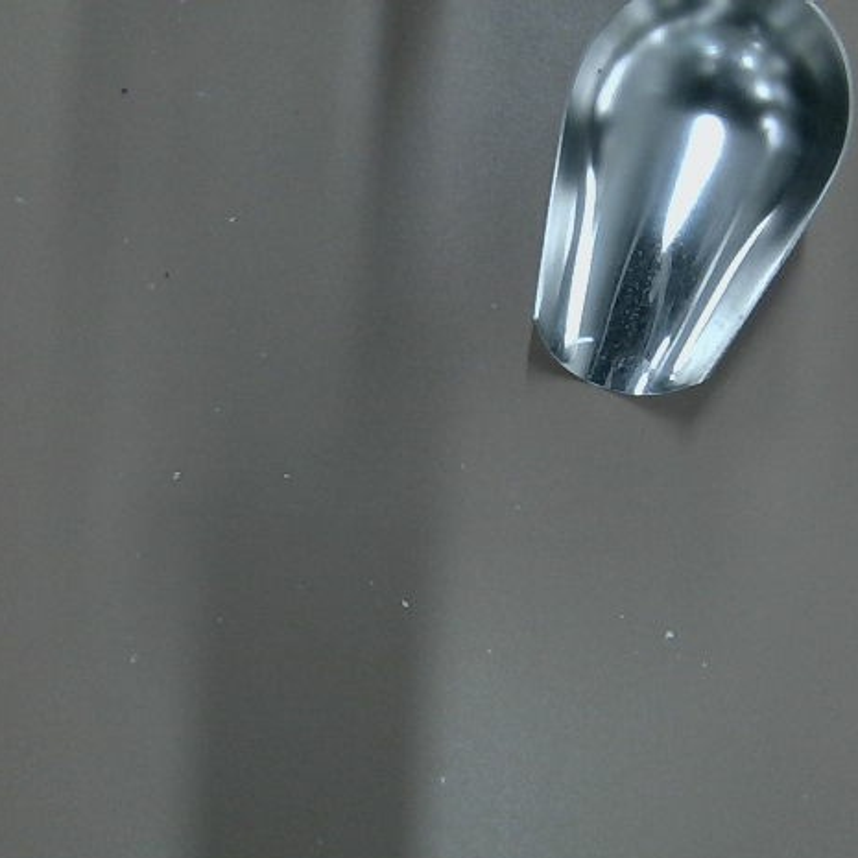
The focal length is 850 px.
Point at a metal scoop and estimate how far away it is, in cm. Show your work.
Position in the image: (709, 115)
Endpoints: (558, 168), (810, 214)
Span in pixels = √((810 - 558)² + (214 - 168)²) = 256 px
Real span ≈ 9.1 cm
Distance = focal length × real span / span in pixels = 850 × 9.1 / 256 = 30.2 cm
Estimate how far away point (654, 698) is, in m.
0.331
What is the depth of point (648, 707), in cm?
33.1
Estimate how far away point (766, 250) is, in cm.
30.8
